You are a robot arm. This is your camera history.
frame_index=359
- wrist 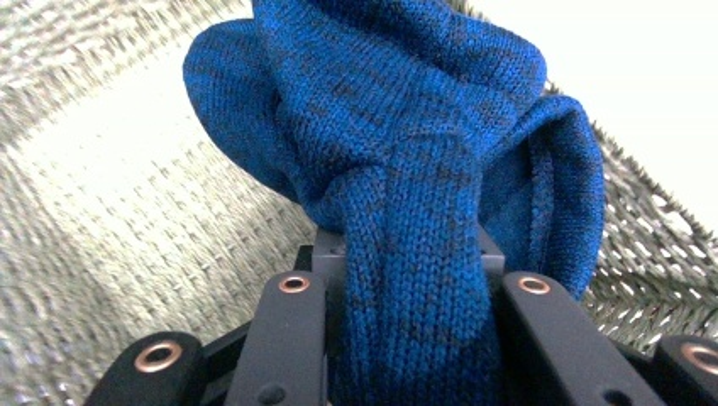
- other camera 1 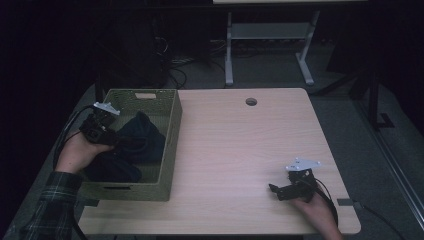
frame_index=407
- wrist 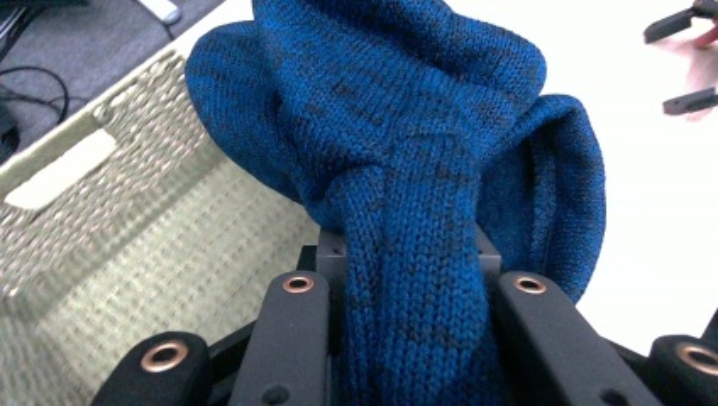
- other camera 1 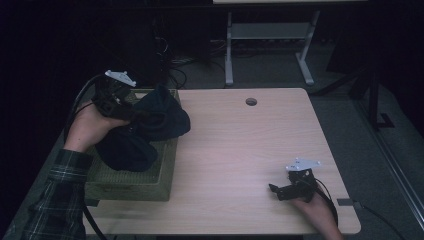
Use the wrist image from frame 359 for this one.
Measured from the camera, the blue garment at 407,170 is 3.3 in away.
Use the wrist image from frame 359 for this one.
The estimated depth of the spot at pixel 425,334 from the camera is 2.7 in.
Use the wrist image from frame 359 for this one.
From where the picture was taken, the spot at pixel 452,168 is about 3.2 in away.
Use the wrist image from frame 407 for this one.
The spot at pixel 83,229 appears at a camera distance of 13.3 in.
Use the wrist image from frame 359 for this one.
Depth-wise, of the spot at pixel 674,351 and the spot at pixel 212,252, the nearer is the spot at pixel 674,351.
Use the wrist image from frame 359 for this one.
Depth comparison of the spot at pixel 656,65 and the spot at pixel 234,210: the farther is the spot at pixel 656,65.
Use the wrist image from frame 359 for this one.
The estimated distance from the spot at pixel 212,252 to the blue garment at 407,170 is 7.9 in.
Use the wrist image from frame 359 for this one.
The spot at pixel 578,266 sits 4.5 in from the camera.
